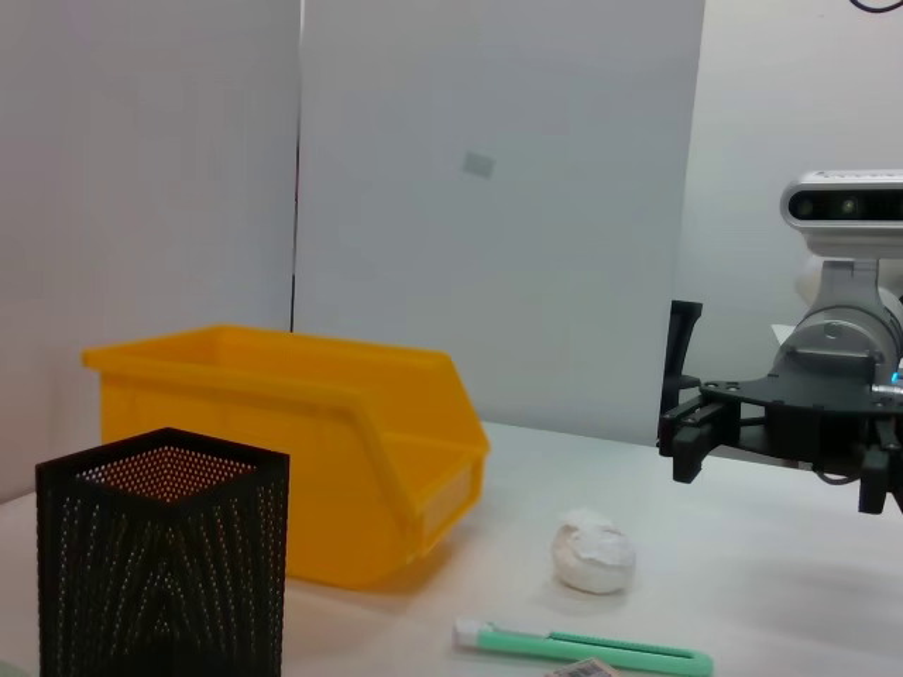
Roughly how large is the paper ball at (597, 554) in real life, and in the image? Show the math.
True size ≈ 5.0 cm
Edge pixels: (553, 540), (633, 567)
Size in the image = √((633 - 553)² + (567 - 540)²) = 84 px
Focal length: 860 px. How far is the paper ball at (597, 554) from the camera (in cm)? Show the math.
Distance = focal length × true size / size in the image = 860 × 5.0 / 84 = 51.2 cm
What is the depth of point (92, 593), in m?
0.334
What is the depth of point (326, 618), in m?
0.457
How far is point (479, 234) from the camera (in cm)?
88.1
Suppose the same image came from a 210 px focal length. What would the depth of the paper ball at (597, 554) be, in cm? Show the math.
Distance = focal length × true size / size in the image = 210 × 5.0 / 84 = 12.5 cm
